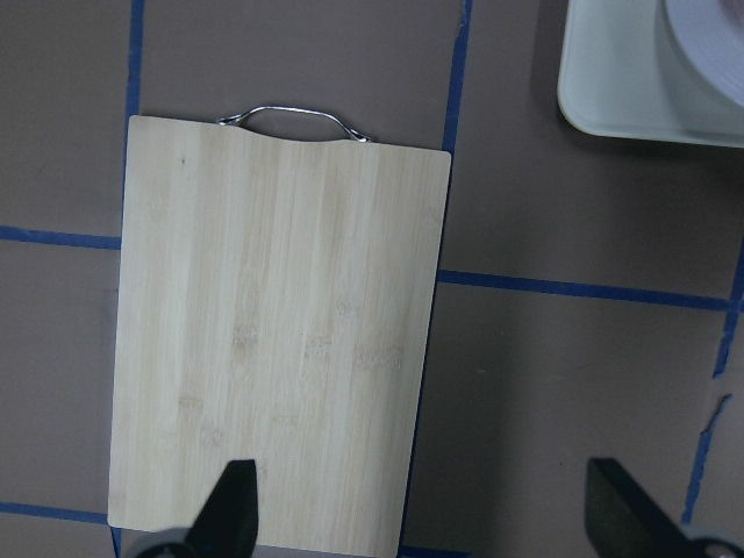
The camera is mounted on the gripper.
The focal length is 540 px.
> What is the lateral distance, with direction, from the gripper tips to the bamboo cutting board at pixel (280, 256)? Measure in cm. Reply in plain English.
To be in line with the bamboo cutting board, the fingertips should slide 8.7 centimeters left.
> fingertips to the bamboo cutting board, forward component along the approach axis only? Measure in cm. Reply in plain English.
Projected onto the approach axis, the distance from the fingertips to the bamboo cutting board comes to 25.9 centimeters.
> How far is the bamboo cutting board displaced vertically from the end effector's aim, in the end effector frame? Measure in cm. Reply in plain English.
The TCP, moving up or down in the tool frame to center on the bamboo cutting board, needs to go 4.7 centimeters up.
